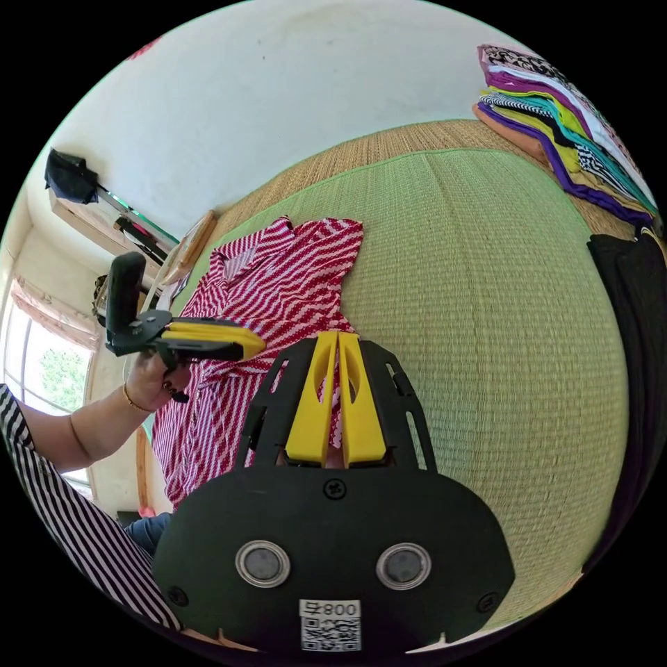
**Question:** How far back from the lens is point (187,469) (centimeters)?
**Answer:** 19.5

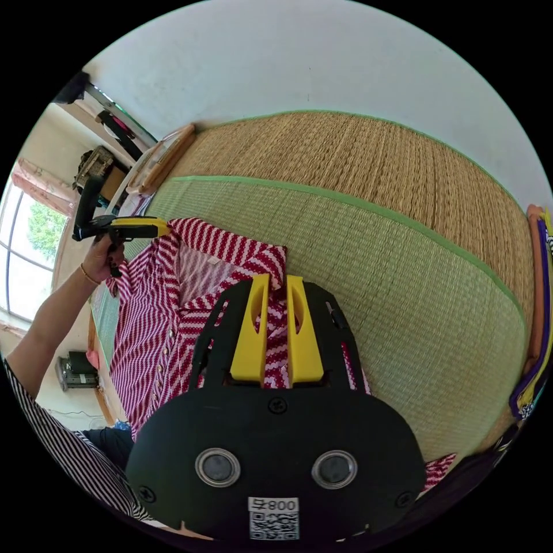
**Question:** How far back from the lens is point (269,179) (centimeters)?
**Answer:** 19.1

